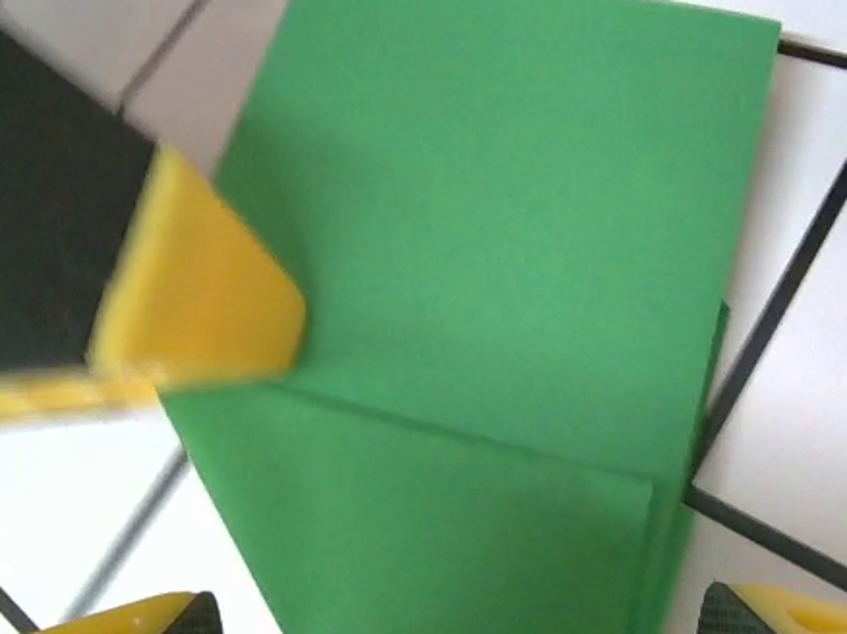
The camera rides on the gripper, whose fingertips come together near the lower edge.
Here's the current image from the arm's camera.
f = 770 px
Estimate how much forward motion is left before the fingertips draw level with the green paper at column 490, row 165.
Roughly 9.0 cm.
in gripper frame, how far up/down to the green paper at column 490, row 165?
3.6 cm up.
